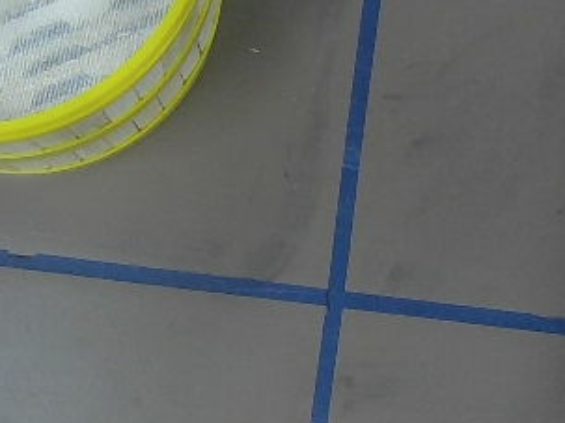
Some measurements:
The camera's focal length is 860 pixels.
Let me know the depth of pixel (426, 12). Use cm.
50.9 cm
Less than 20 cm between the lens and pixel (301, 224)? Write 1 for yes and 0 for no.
0
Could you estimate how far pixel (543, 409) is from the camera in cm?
49.8 cm
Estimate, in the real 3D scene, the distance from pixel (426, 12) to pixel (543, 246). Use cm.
15.1 cm
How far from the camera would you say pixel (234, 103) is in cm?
50.0 cm
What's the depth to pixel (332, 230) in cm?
49.9 cm
